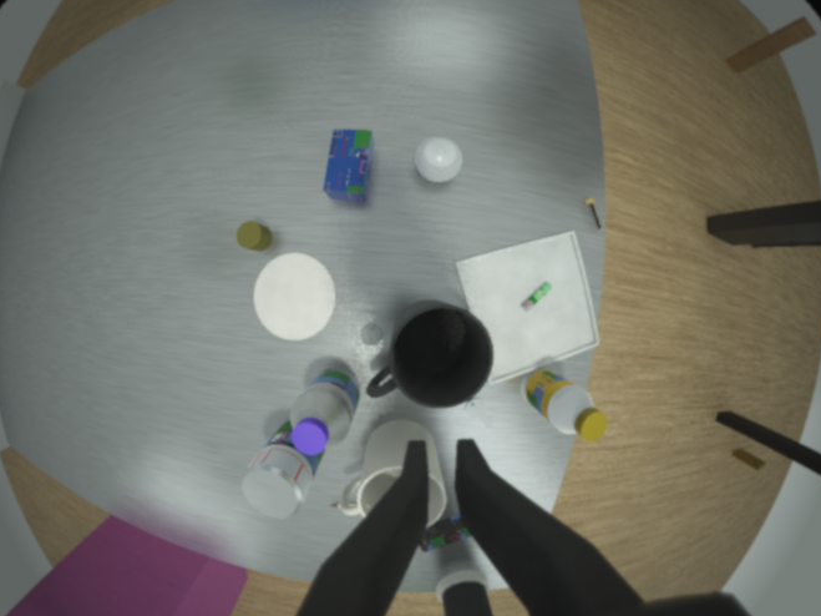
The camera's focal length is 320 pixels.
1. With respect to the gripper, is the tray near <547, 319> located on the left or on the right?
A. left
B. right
B
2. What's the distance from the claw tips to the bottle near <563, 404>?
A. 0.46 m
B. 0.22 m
B
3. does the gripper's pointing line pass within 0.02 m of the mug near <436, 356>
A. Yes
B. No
B
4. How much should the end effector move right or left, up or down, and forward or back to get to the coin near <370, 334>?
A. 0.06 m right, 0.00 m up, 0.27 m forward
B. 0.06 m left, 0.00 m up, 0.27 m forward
B
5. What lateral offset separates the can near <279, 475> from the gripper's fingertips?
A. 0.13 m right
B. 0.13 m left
B
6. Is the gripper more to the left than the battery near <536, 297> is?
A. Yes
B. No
A
